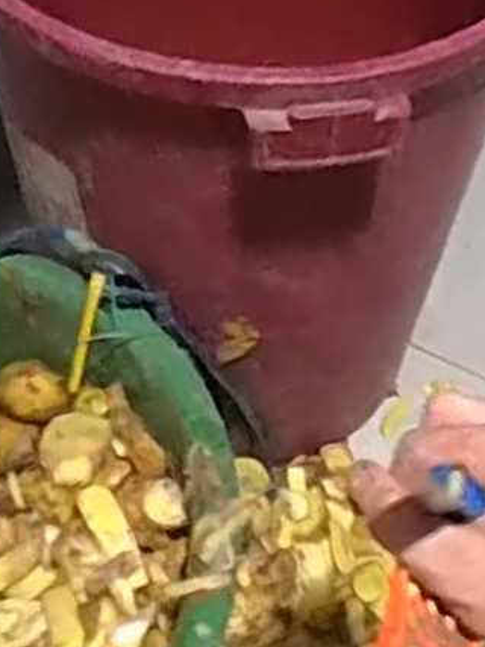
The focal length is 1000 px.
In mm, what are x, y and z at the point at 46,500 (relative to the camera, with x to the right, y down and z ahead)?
(-151, 137, 772)

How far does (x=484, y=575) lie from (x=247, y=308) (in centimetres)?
45.3

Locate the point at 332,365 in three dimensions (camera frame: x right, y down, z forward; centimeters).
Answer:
(8.6, 4.1, 94.1)

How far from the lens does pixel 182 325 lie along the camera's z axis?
0.80 metres

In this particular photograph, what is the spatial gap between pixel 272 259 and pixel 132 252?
10.7cm

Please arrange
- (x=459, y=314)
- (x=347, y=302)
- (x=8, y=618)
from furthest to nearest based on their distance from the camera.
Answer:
(x=459, y=314), (x=347, y=302), (x=8, y=618)

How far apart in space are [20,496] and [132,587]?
0.14 metres

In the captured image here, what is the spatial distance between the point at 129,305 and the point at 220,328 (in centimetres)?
7.9

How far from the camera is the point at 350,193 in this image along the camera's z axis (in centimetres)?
71.7

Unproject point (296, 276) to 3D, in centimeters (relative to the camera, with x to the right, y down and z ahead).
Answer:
(4.1, -3.5, 75.7)

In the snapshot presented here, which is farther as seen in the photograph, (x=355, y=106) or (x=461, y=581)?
(x=355, y=106)

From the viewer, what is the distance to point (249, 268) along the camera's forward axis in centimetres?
74.2

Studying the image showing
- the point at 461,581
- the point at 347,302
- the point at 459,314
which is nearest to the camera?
the point at 461,581

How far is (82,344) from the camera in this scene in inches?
29.84

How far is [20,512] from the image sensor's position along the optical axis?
790 mm

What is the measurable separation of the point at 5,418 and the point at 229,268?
25.4cm

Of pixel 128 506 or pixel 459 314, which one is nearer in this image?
pixel 128 506

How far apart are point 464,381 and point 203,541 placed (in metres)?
0.51

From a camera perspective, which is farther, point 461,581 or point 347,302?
point 347,302

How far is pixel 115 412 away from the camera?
78.2cm

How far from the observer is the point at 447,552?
35.9 cm

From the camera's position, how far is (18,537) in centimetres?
78.1

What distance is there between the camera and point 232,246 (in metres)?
0.72
